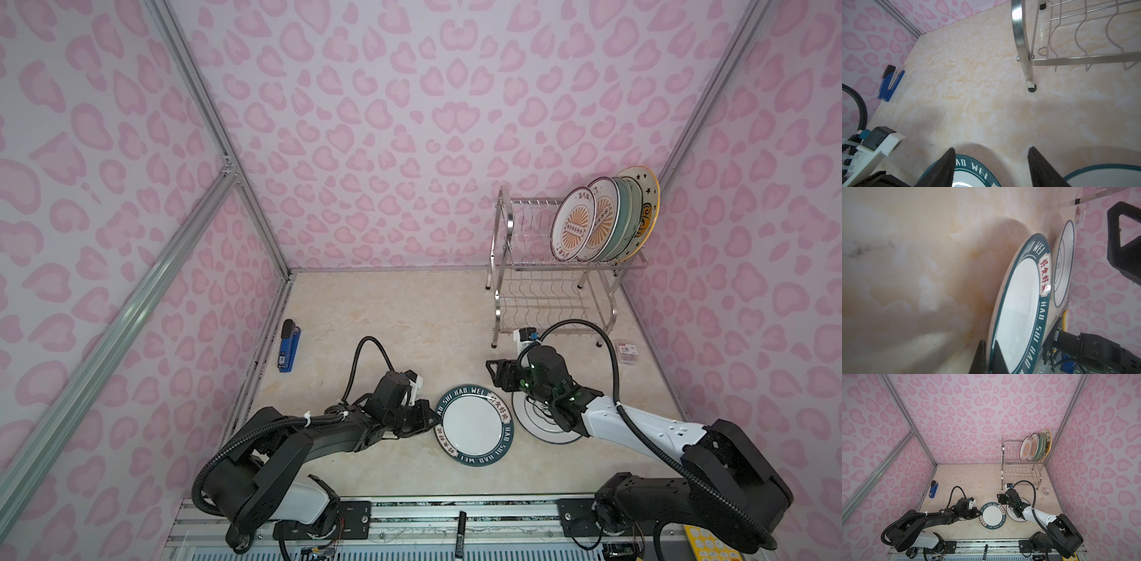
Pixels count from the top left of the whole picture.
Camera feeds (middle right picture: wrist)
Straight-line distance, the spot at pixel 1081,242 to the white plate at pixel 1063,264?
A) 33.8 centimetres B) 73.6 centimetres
A
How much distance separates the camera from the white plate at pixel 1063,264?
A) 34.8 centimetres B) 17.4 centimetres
A
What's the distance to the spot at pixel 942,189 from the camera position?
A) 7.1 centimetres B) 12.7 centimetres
A
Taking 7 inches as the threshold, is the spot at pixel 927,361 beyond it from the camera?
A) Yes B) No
B
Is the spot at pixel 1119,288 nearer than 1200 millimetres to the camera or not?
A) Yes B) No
A
